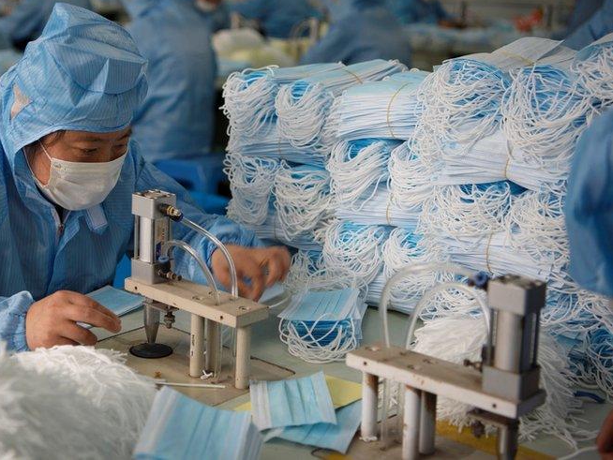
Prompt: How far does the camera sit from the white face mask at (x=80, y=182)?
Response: 2.21 m

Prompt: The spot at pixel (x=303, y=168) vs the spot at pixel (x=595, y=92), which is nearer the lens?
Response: the spot at pixel (x=595, y=92)

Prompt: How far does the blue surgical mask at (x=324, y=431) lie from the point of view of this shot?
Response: 1.92 m

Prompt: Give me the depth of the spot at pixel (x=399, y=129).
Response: 2.35 m

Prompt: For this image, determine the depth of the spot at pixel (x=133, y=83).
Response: 2.16 m

